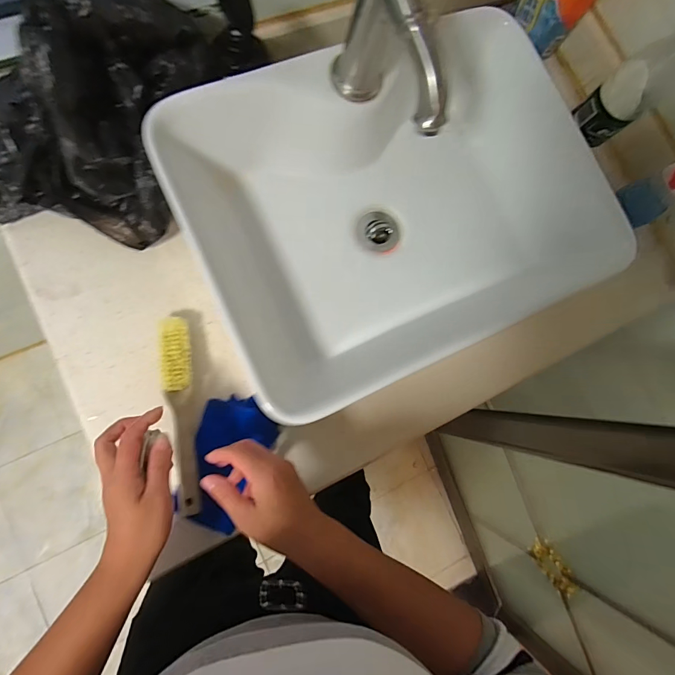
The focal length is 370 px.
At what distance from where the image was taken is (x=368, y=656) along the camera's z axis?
222mm

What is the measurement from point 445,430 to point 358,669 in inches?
40.49

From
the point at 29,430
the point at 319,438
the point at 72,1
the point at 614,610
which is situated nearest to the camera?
the point at 72,1

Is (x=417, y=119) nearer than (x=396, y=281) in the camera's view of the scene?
Yes

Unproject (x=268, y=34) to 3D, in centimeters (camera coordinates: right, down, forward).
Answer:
(-9.1, -39.4, 48.1)

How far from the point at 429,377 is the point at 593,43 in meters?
0.569

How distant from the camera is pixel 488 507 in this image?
1054 millimetres

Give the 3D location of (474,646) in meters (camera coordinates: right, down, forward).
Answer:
(0.113, 0.257, 0.320)

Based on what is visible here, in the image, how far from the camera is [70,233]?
1.462 feet

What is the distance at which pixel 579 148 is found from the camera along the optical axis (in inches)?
18.50

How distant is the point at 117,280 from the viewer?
45.7 cm

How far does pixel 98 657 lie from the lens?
296 millimetres

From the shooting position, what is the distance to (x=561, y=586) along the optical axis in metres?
0.847

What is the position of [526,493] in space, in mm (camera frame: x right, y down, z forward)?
(441, 364, 902)

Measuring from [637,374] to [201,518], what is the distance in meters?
0.988

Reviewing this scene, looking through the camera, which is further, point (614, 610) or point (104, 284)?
point (614, 610)

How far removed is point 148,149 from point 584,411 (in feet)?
3.831

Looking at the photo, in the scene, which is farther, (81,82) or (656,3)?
(656,3)

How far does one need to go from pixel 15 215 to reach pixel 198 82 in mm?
279

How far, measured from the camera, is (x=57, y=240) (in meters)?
0.446

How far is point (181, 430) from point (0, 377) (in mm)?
1017

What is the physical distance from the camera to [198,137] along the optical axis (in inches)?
16.15

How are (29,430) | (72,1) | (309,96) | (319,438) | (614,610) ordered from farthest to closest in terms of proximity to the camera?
(29,430), (614,610), (319,438), (309,96), (72,1)
